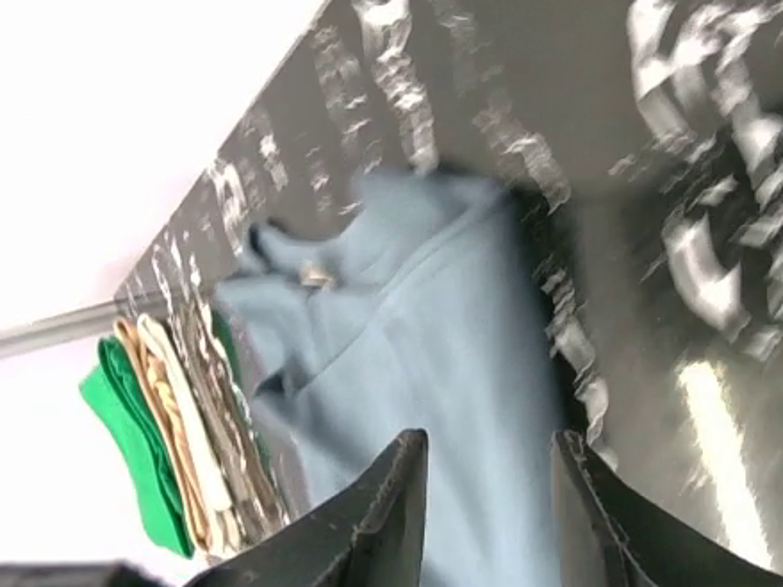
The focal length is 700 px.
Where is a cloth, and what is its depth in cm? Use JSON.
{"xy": [145, 457], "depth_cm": 65.1}
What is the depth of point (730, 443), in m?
0.18
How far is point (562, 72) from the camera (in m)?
0.19
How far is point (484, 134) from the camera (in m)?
0.22
